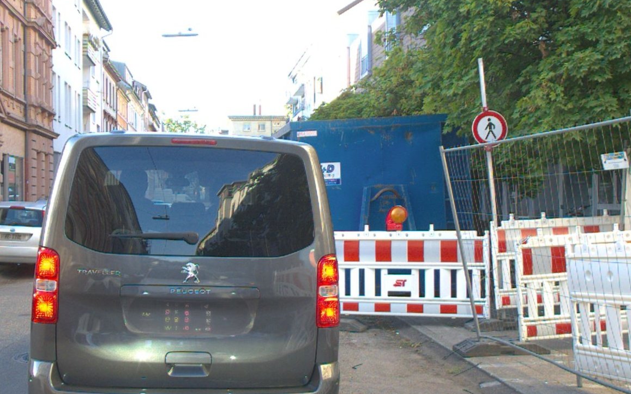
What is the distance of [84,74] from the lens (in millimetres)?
53319

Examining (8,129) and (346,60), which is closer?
(8,129)

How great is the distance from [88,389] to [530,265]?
5.28 meters

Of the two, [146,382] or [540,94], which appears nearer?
[146,382]

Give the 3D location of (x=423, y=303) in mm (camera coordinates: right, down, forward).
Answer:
(1290, 1218, 10667)

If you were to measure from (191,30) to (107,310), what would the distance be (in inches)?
1124

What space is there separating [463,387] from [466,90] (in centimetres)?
626

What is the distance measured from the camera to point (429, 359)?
29.5ft

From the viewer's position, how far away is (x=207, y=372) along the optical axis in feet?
16.0

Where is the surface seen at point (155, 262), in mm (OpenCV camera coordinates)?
(-882, 343, 4809)

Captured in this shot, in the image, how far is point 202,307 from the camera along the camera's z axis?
4928 mm

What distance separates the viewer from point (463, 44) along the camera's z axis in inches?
437

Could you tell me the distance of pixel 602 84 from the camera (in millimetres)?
10217

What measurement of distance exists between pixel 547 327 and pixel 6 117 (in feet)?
76.5

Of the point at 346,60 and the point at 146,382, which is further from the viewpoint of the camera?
the point at 346,60

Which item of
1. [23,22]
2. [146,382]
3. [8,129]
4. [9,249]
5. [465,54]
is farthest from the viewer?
[23,22]

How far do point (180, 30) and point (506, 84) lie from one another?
21.9 metres

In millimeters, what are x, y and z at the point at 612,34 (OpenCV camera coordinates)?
(3192, -1676, 9692)

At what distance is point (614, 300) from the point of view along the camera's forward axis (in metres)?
6.82

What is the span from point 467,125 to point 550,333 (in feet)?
13.6

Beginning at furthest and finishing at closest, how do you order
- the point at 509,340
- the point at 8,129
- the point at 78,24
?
the point at 78,24 → the point at 8,129 → the point at 509,340

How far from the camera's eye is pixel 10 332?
32.5 feet

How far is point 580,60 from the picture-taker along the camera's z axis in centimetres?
969
